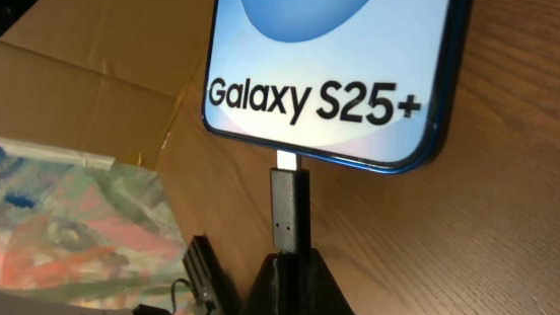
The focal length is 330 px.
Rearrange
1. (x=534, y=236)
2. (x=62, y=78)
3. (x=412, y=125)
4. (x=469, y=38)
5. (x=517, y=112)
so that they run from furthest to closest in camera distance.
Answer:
(x=62, y=78) > (x=469, y=38) > (x=517, y=112) > (x=534, y=236) > (x=412, y=125)

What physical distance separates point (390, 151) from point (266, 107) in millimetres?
37

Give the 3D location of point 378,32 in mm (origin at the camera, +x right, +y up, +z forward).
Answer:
(22, 28, 73)

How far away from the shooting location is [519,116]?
261 millimetres

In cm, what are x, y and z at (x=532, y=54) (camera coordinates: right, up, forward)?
(20.5, 8.4, 26.3)

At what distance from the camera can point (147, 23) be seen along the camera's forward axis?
725 mm

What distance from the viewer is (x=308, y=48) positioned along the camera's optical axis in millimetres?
85

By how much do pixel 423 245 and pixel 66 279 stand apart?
101.8cm

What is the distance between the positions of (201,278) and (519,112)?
1.583ft

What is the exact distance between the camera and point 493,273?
9.96 inches

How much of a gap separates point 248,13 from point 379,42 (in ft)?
0.143

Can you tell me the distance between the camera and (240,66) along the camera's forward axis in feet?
0.328

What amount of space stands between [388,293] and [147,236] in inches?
33.67

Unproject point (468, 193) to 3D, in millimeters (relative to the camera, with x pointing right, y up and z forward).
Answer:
(161, -31, 279)

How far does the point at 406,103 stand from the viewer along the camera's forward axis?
2.78 inches

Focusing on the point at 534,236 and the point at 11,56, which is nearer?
the point at 534,236

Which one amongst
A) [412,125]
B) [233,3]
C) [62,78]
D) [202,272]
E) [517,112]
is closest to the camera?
[412,125]

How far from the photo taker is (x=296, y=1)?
0.284ft

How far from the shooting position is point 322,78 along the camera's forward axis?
0.271 feet

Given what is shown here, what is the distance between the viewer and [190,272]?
56.9cm

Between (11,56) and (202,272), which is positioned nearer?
(202,272)

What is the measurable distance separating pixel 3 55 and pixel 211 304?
61.8 cm

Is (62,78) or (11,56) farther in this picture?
(62,78)
